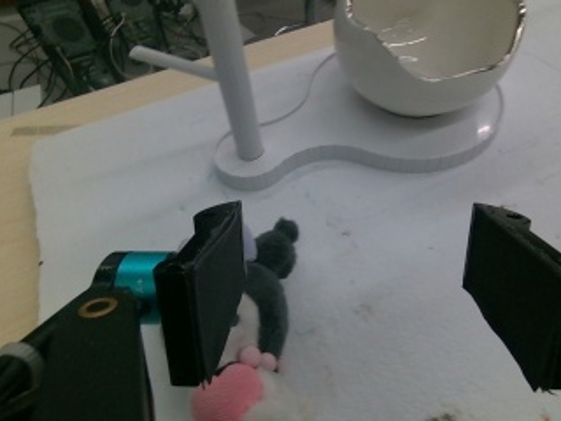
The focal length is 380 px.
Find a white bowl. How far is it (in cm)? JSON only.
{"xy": [426, 49], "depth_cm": 31.9}
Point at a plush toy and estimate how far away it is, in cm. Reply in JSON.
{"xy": [248, 395], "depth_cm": 15.7}
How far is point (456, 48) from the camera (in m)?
0.31
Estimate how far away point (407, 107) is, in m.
0.28
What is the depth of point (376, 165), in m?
0.29
